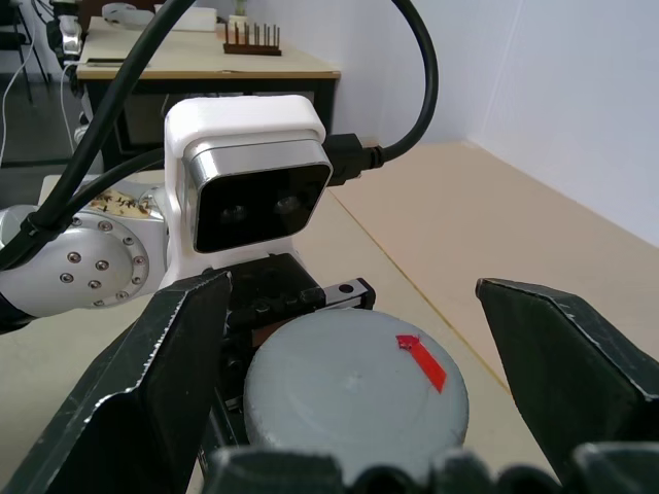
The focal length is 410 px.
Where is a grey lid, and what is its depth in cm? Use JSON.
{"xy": [333, 386], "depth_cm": 9.1}
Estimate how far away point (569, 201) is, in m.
0.69
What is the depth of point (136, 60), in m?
0.12
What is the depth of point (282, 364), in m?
0.10
